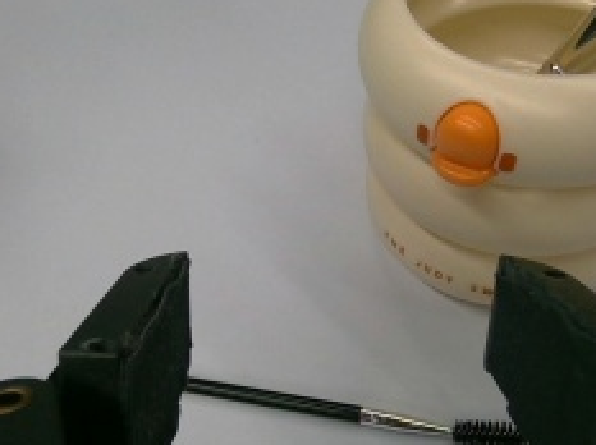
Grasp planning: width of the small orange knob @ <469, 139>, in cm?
1.5 centimetres
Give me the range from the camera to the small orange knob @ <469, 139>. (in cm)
13.4 centimetres
